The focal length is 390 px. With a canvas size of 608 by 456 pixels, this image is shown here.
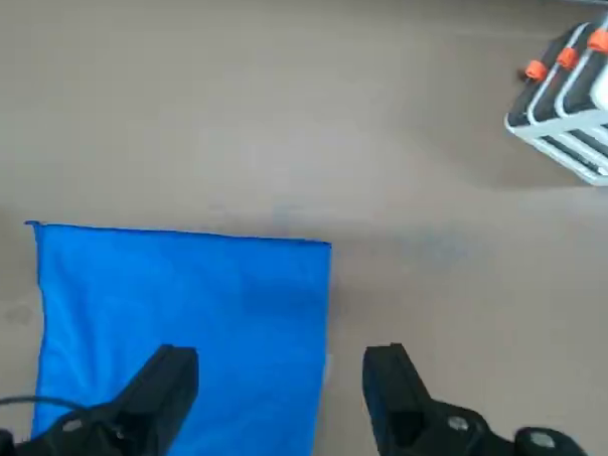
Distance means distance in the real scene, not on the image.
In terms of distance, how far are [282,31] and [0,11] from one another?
0.340 meters

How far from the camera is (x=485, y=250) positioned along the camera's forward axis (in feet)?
1.708

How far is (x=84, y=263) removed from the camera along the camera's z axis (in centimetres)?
50.1

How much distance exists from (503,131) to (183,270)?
456 mm

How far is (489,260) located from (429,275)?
0.085 meters

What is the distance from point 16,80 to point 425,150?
0.521 metres

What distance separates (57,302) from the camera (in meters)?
0.503

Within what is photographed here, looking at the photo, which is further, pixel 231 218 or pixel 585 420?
pixel 585 420

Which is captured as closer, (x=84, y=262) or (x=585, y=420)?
(x=84, y=262)

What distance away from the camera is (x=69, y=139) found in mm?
491

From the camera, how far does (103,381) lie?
0.514 meters

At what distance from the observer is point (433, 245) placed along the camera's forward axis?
0.518m

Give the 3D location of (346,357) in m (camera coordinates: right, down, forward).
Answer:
(0.058, 0.177, 0.528)

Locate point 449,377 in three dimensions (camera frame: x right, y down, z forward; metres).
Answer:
(0.202, 0.209, 0.535)

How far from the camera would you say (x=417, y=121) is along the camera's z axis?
0.502 metres

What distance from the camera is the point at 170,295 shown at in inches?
19.94

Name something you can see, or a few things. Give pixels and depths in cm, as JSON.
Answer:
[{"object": "towel", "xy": [185, 297], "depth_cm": 50.7}]

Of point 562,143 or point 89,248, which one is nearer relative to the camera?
point 562,143
